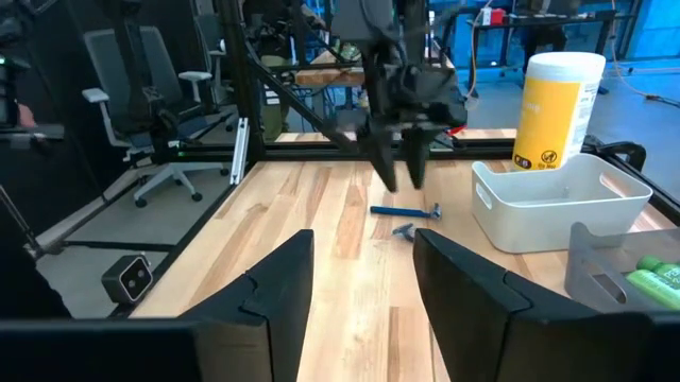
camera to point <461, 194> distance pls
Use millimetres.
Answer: 615 millimetres
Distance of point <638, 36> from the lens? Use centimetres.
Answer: 385.2 centimetres
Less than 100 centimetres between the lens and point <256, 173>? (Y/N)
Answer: Y
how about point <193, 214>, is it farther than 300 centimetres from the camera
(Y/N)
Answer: N
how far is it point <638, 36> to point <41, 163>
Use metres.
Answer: 5.639 metres
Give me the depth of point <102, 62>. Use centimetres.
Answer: 198.5 centimetres
